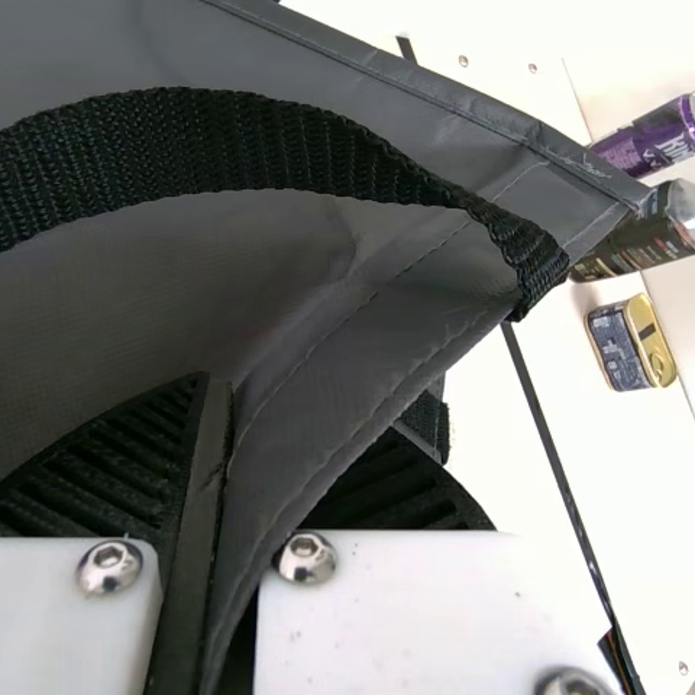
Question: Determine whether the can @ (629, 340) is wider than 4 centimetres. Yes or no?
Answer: Yes.

